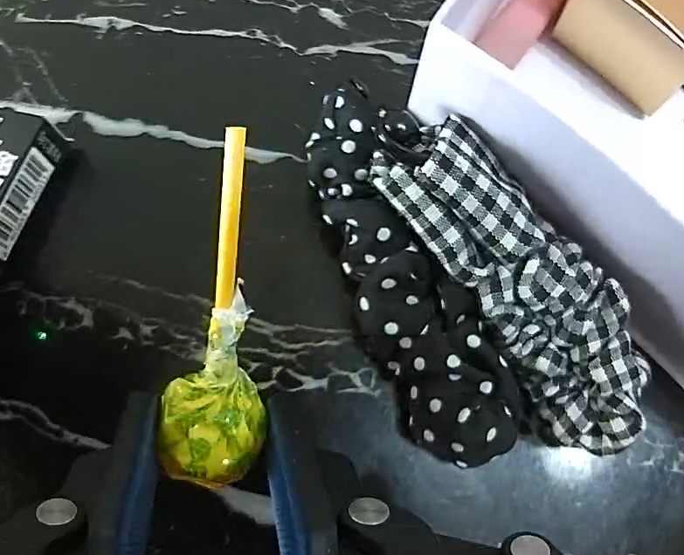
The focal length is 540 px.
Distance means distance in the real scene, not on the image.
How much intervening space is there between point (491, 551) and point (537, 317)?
60mm

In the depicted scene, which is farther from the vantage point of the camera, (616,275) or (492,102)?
(616,275)

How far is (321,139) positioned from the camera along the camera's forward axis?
0.132 m

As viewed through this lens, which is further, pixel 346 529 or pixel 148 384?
pixel 148 384

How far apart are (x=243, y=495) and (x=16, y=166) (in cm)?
10.9

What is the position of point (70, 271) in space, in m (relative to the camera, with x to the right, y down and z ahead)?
(-0.078, -0.001, 0.141)

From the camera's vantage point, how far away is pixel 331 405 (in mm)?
138

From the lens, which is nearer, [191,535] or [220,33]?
[191,535]

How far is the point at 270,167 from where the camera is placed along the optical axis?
5.95 inches

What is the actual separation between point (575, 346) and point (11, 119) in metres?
0.162

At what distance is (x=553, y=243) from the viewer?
0.389ft

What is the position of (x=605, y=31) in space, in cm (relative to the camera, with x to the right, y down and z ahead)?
(8.6, -7.3, 14.0)

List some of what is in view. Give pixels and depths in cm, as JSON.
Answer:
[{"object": "lollipop", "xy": [215, 420], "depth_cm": 10.3}, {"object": "tray", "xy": [661, 228], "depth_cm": 9.9}]

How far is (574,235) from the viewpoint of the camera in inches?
4.99

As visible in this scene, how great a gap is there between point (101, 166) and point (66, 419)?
7.7 cm

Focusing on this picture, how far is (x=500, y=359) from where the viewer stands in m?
0.120

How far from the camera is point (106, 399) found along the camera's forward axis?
135 mm

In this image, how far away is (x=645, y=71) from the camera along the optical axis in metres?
0.141
